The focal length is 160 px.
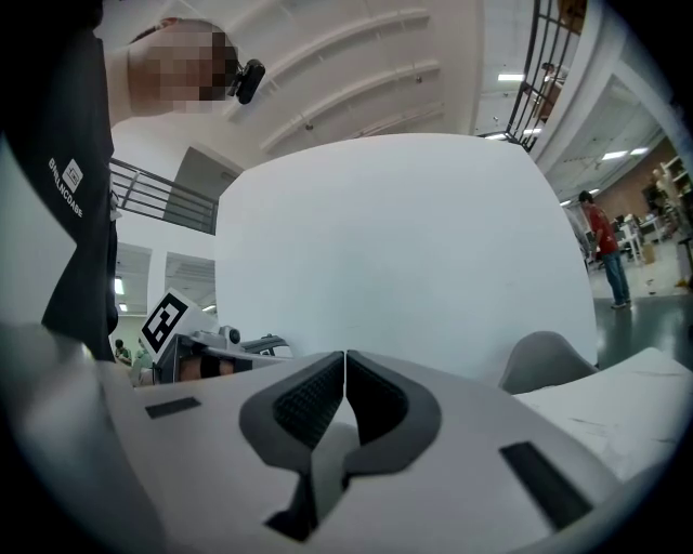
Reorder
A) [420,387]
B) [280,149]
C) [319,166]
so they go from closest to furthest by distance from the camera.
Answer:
[420,387]
[319,166]
[280,149]

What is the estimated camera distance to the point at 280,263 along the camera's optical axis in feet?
5.101

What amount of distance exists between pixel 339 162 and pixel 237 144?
155.56 inches

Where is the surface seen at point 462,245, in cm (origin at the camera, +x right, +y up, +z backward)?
(76.3, 18.7, -95.4)

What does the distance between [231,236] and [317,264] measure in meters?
1.662

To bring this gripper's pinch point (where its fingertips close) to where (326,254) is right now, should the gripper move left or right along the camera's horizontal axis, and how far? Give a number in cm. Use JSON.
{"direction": "left", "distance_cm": 17.8}

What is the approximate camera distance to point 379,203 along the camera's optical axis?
4.016ft

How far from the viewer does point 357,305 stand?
119.5 centimetres

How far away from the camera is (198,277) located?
8.938 ft

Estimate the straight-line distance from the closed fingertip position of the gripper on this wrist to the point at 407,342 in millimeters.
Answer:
1081

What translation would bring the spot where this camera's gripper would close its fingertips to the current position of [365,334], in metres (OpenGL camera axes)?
(0.130, -0.398, -1.035)

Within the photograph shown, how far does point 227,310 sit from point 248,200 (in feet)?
5.063

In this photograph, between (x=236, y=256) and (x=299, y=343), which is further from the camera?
(x=236, y=256)

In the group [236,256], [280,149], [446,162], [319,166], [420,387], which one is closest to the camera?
[420,387]

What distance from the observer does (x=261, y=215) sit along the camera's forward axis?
180.7 centimetres

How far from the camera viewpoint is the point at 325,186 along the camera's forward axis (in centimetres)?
146.4

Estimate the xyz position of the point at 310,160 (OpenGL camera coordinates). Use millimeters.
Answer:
(-433, 1275, -1615)

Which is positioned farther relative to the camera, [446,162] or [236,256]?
[236,256]

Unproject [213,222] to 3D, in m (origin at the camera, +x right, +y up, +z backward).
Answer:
(-2.513, 0.948, -2.475)

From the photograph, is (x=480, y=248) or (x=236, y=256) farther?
(x=236, y=256)

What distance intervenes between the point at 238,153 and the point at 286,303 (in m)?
4.388

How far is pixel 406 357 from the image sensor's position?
1.004 m

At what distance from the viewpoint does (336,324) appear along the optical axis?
124.3 centimetres

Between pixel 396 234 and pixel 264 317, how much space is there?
58.67 inches

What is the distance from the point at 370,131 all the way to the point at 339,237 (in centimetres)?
478.6

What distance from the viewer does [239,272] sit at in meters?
1.832

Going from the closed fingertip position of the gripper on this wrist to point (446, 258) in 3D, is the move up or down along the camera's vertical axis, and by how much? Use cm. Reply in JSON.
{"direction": "up", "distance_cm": 15.3}
